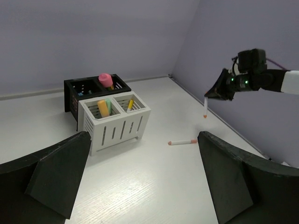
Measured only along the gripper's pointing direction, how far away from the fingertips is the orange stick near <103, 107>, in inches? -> 10.2 inches.
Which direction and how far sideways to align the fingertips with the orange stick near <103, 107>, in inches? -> Left 5.0 inches.
